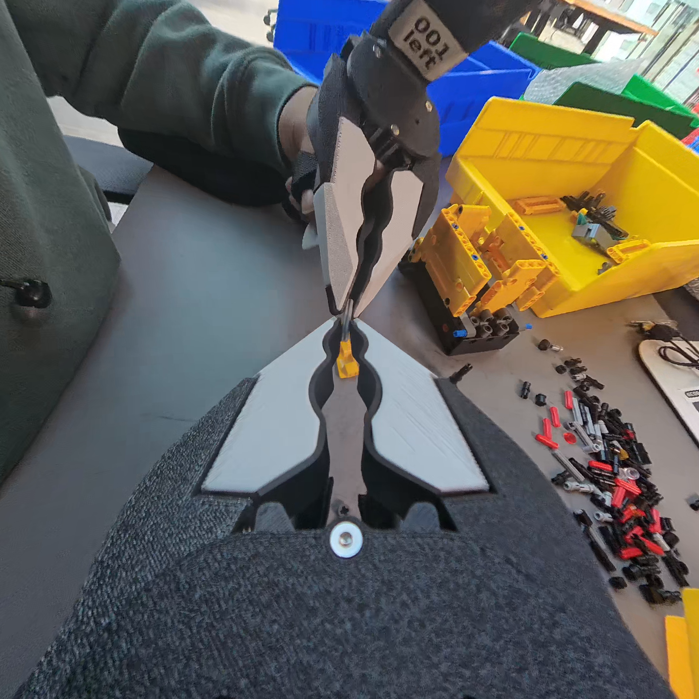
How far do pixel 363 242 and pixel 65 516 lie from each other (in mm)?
206

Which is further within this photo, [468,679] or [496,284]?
[496,284]

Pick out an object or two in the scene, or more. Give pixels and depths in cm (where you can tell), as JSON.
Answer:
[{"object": "translucent orange brick", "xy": [347, 362]}, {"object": "grey pin", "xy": [347, 316]}, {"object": "moulded plastic bin", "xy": [590, 162], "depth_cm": 40.2}]

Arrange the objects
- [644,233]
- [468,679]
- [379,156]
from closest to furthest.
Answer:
1. [468,679]
2. [379,156]
3. [644,233]

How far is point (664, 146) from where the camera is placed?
14.72 inches

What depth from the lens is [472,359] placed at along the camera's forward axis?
24.5cm

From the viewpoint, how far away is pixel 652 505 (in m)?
0.21

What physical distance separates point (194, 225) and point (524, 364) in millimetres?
310

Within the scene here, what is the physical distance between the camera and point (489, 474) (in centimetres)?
6.7

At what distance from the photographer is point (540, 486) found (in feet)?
0.21

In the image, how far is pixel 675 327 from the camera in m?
0.34

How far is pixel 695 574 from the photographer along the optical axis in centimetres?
19.1

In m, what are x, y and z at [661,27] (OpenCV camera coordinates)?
(3.711, -3.828, 3.490)

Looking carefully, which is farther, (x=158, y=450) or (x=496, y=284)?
(x=496, y=284)

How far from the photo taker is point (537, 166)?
1.229 ft

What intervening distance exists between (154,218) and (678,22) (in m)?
6.24

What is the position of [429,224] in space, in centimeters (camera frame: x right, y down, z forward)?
(9.0, -14.2, 33.2)
